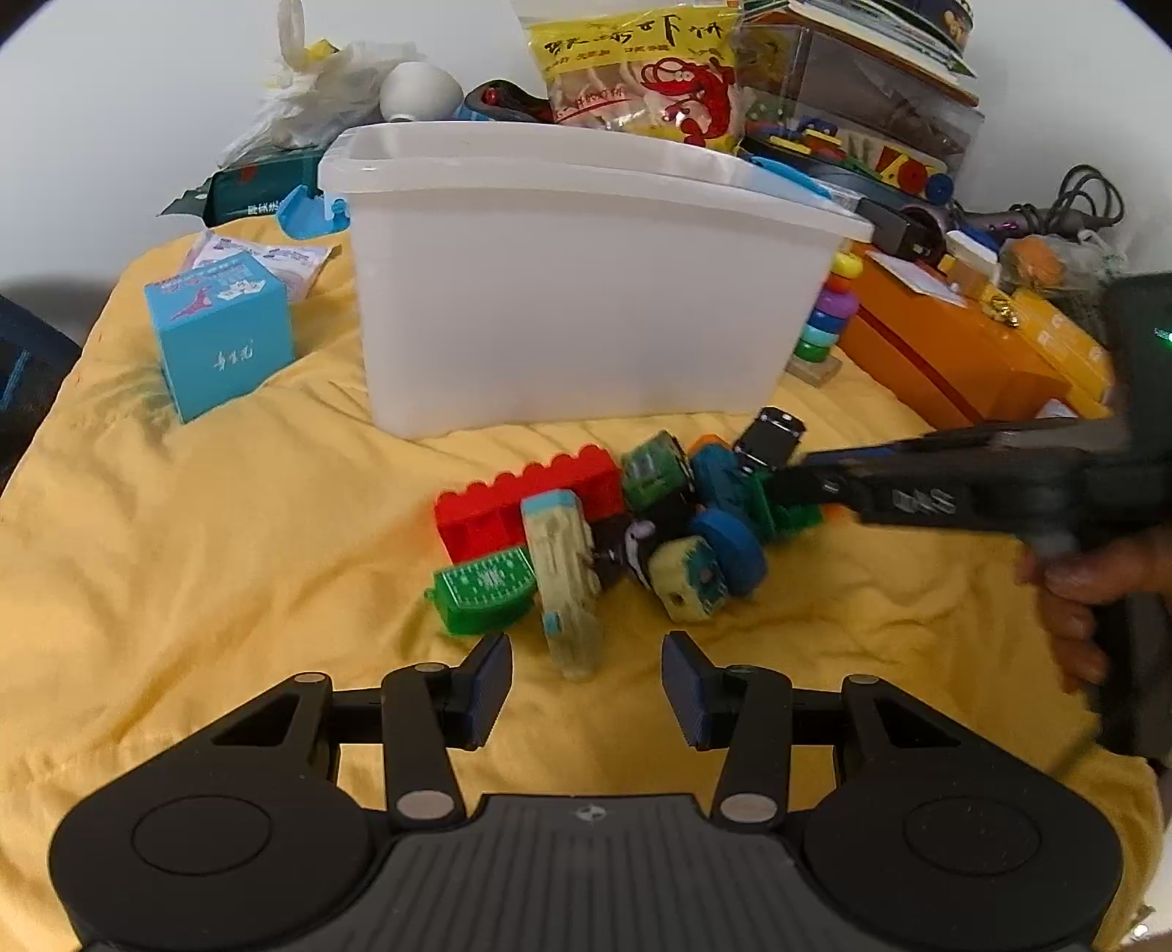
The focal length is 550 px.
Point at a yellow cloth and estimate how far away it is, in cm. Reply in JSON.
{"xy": [219, 586], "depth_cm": 18.0}
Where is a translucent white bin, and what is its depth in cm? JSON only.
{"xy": [578, 292], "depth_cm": 23.1}
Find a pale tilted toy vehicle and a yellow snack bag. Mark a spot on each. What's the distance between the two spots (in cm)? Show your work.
Pale tilted toy vehicle: pixel (564, 578), depth ≈ 18.9 cm
Yellow snack bag: pixel (645, 66), depth ≈ 45.4 cm
Difference across the image ≈ 54.0 cm
Depth difference = 45.4 - 18.9 = 26.5 cm
Distance = √(difference across the image² + depth difference²) = √(54.0² + 26.5²) = 60.2 cm
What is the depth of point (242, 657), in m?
0.166
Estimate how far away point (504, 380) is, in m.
0.258
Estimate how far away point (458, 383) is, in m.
0.251
